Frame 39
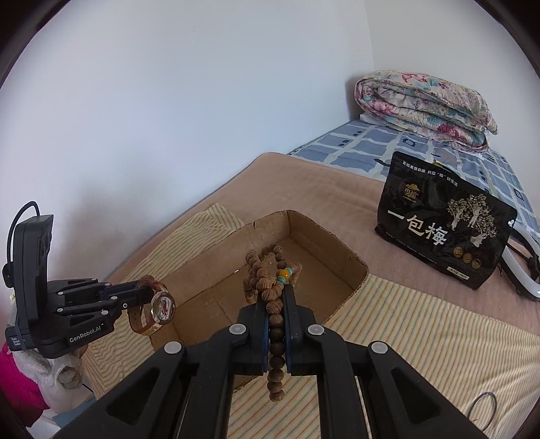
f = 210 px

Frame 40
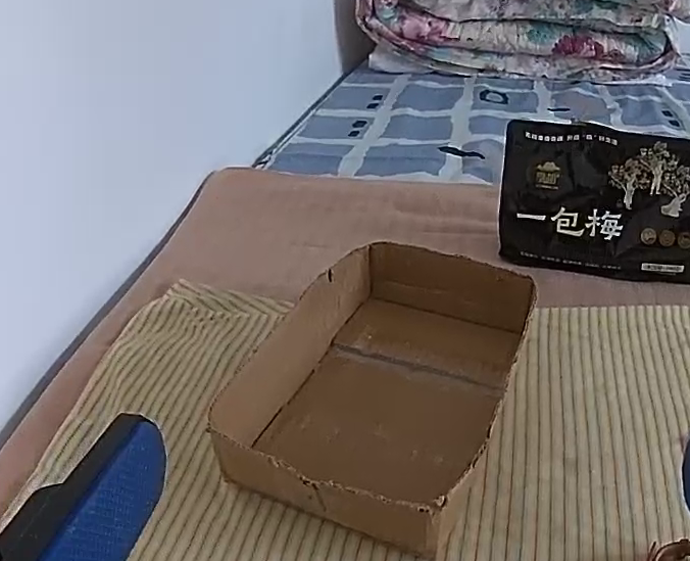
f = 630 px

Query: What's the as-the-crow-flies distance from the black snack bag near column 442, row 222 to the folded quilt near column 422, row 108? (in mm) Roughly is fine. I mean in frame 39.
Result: 803 mm
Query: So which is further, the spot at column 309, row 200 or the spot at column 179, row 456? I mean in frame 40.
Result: the spot at column 309, row 200
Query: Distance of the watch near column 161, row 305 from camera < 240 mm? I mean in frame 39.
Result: yes
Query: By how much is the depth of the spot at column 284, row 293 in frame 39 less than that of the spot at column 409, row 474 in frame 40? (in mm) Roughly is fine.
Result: 317 mm
